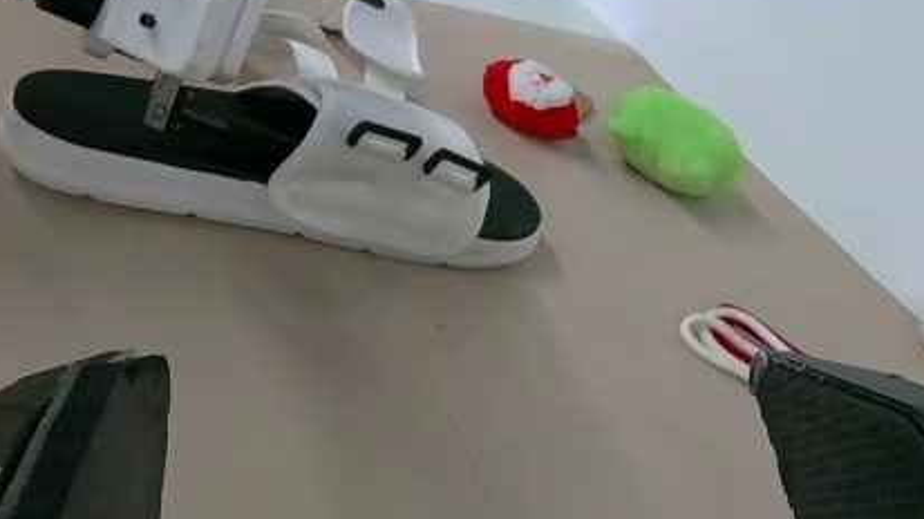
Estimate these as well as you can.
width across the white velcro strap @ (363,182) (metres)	0.069
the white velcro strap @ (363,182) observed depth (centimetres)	39.8
